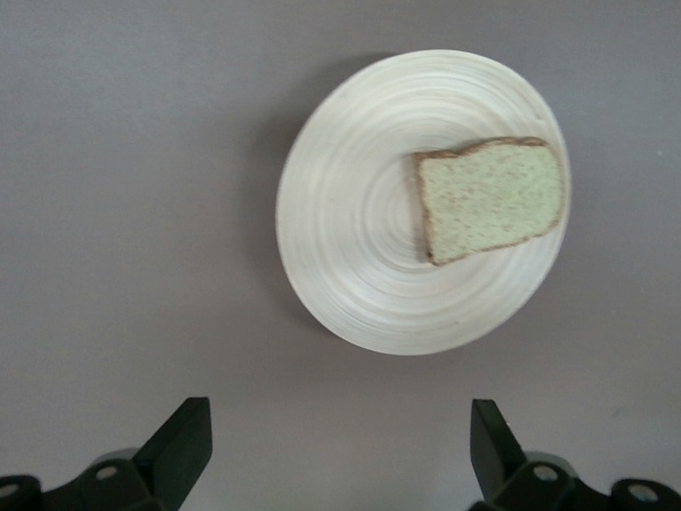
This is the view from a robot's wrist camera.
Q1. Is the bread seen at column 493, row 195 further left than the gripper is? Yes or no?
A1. No.

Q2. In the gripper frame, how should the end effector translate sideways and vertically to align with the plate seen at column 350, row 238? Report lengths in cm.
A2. left 1, then up 6

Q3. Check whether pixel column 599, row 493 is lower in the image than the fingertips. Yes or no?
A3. Yes.

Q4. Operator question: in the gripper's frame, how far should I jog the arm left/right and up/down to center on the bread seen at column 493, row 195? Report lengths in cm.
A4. right 13, then up 10

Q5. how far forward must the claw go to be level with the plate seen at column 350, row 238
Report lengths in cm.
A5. 29

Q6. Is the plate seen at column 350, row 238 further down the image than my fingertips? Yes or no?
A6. No.

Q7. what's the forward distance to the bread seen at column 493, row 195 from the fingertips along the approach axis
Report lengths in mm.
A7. 286

